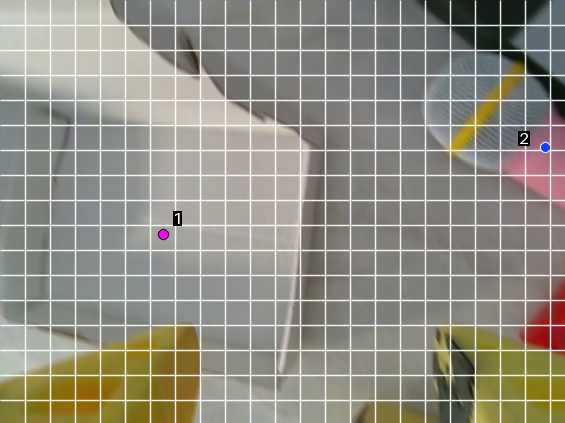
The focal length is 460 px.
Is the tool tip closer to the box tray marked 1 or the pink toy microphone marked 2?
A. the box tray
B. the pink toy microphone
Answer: B.
